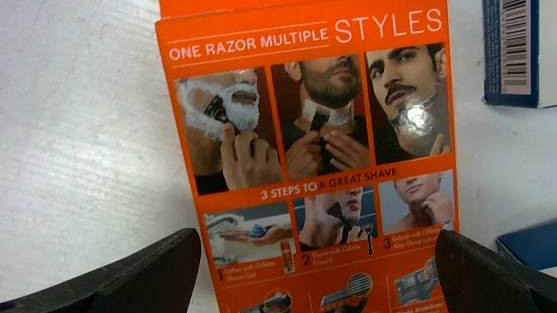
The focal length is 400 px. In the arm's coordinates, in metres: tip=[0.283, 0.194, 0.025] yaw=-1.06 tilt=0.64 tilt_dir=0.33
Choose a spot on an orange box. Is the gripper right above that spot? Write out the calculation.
Orange box: at (310, 194)
Where the gripper would land: (310, 232)
Gap right in the image ≈ -0.001 m
Gap up in the image ≈ 0.017 m
Image right, in the arm's axes = (cos(yaw), sin(yaw)) = (cos(-1.06), sin(-1.06)) = (0.489, -0.872)
Image up, in the arm's axes = (-sin(yaw), cos(yaw)) = (0.872, 0.489)
Move = gap right · image right + gap up · image up = -0.001 · (0.489, -0.872) + 0.017 · (0.872, 0.489) = (0.014, 0.009) m
Goal = tip + move = (0.283, 0.194) + (0.014, 0.009) = (0.297, 0.203) m
Length of the move = √(0.014² + 0.009²) = 0.017 m
Lined up (within 0.02 m)? 0.017 < 0.02, so yes
